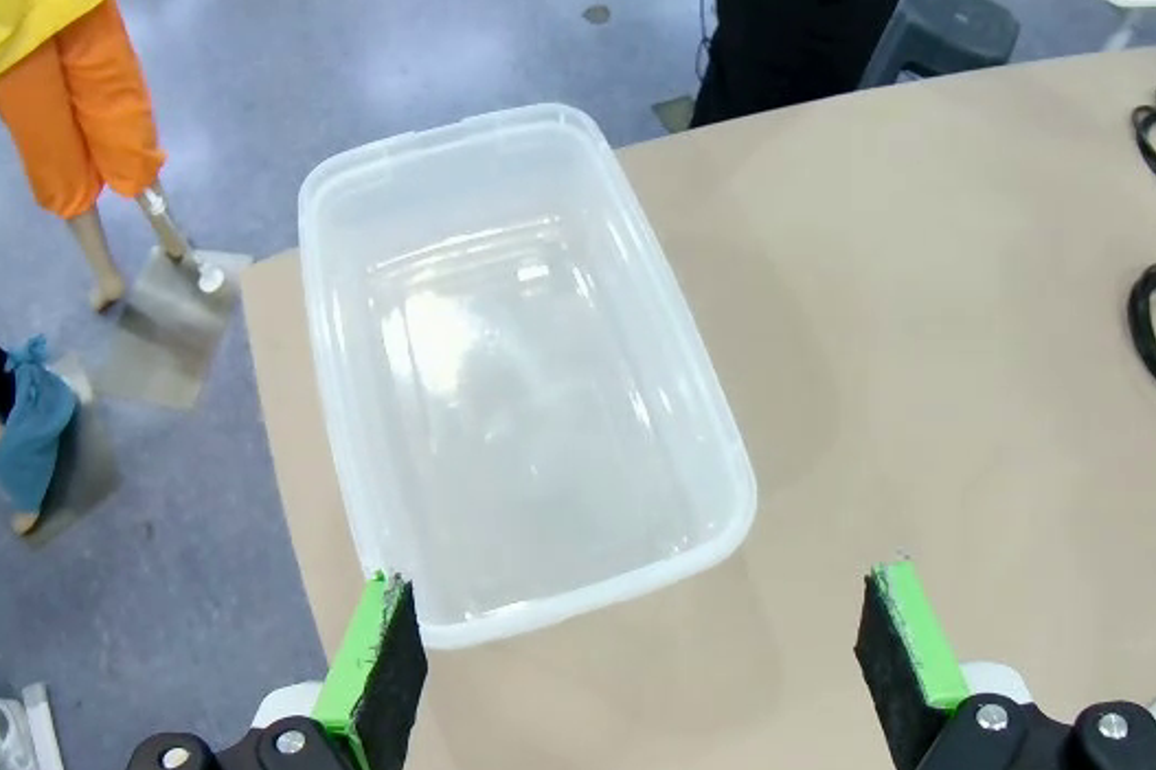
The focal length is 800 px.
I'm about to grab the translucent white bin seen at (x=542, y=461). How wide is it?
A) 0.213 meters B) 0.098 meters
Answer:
A
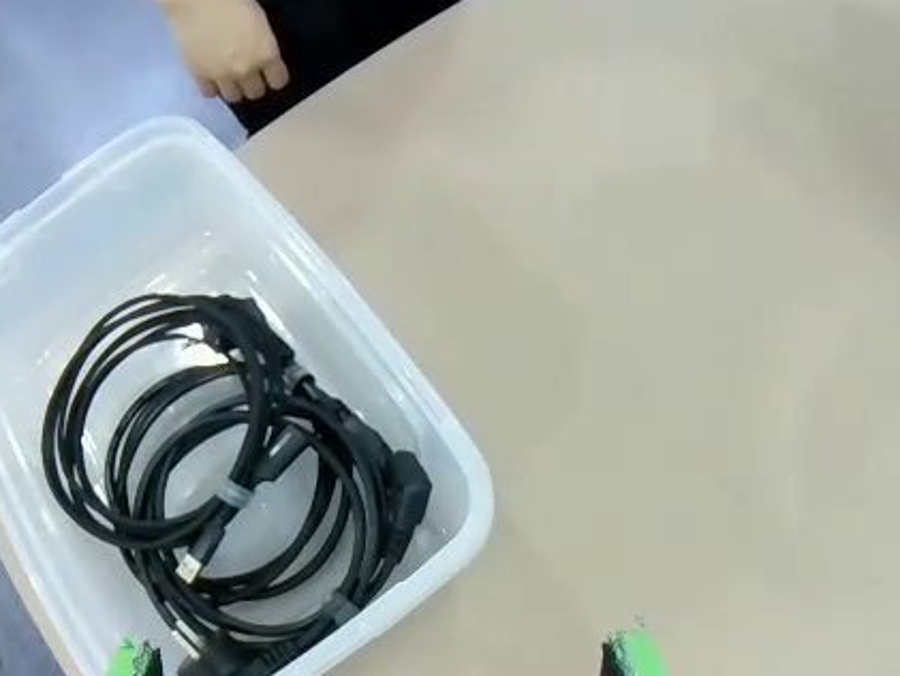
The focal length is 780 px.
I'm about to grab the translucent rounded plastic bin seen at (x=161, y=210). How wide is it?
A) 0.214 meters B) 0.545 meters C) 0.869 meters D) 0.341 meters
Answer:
A
